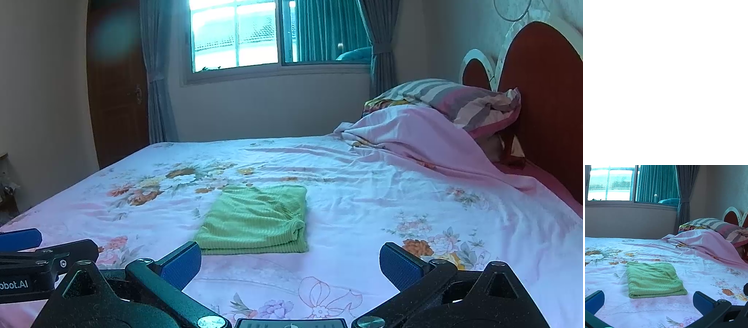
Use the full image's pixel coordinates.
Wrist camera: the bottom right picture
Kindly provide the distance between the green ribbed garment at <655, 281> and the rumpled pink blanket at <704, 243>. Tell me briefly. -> Close to 64.1cm.
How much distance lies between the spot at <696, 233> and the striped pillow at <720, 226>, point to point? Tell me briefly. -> Somewhere around 24.1cm.
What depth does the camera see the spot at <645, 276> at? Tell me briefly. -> The camera is 54.1cm from the spot at <645, 276>.
